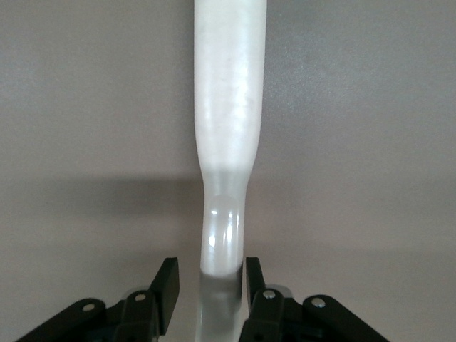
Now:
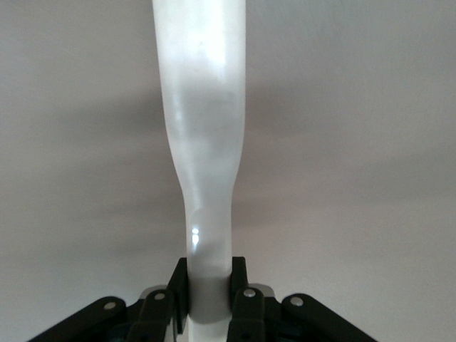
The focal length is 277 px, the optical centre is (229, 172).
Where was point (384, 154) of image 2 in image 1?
[395, 174]
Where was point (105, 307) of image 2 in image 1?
on the gripper
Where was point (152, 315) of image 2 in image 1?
on the gripper
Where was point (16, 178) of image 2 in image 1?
out of view
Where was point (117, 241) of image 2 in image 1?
[62, 232]
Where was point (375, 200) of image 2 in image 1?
[381, 229]
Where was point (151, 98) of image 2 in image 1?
[155, 62]
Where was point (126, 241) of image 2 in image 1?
[72, 235]
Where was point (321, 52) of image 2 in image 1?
[341, 50]
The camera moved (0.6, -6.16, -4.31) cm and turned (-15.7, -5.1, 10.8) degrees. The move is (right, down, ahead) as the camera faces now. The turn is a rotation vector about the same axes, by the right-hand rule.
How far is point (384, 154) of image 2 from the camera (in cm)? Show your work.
Same point in image 1: (395, 174)
Lens distortion: small
With the camera's turn undone = (395, 174) rotated by (15.7, 5.1, -10.8) degrees = (430, 56)
Disparity in y = 56 - 154 = -98 px
Pixels from centre = 56 - 172 = -116 px
Depth = (focal length * move down - pixels from centre * move ahead) / disparity = (277 * (-6.16) - (-116) * (-4.31)) / (-98) = (-1706.32 - 499.96) / (-98) = -2206.28 / (-98) = 22.5 cm
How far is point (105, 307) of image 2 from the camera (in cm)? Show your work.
Same point in image 1: it moves with the camera, so can't triangulate
Depth: about 10.6 cm
